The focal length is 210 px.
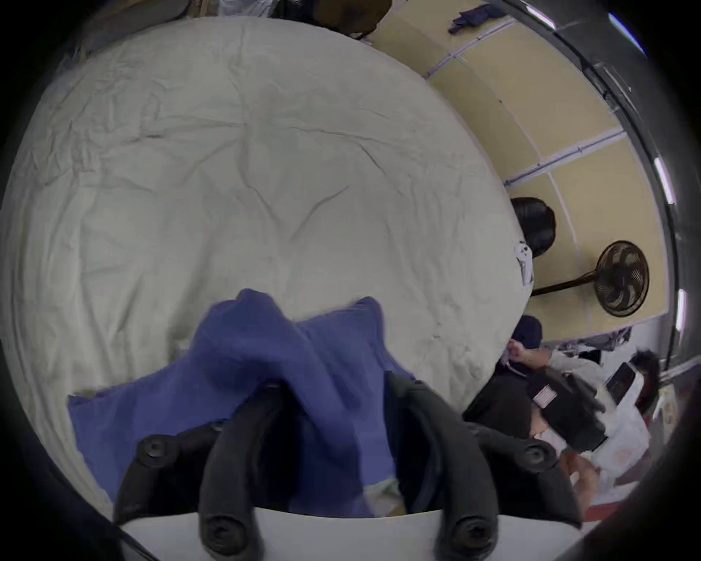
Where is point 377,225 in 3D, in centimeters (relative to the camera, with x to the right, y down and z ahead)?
(2.8, -5.9, 21.1)

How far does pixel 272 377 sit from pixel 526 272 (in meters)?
0.727

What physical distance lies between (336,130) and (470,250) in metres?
0.281

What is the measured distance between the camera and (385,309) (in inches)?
7.62

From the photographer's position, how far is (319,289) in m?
0.163

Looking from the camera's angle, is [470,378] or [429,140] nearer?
[470,378]

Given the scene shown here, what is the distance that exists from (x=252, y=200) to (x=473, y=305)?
32.1 cm

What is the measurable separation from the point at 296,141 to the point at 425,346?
261mm

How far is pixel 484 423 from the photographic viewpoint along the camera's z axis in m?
0.210

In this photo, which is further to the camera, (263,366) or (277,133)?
(277,133)

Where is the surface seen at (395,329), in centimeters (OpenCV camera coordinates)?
(4.3, 4.6, 19.6)

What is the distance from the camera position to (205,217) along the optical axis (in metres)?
0.125

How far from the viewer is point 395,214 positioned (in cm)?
23.0

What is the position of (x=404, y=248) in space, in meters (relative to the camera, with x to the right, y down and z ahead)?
(0.060, -0.036, 0.225)

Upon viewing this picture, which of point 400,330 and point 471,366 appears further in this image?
point 471,366

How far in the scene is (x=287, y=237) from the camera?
6.21 inches

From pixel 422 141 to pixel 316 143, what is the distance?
0.254 metres

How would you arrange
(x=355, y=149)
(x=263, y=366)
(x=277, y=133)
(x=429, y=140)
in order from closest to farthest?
(x=263, y=366), (x=277, y=133), (x=355, y=149), (x=429, y=140)

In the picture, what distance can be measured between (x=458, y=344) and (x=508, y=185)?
1161 mm

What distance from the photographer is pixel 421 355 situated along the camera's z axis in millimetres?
207

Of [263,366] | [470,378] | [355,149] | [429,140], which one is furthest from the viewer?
[429,140]

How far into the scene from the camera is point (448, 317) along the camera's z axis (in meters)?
0.244

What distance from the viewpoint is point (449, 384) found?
8.85 inches
